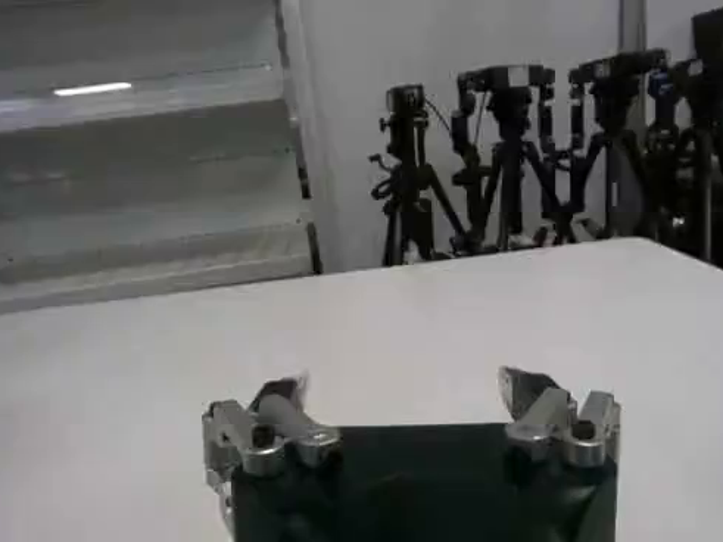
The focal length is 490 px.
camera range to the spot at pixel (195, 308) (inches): 24.7
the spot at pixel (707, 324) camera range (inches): 15.5
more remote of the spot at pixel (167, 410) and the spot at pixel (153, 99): spot at pixel (153, 99)
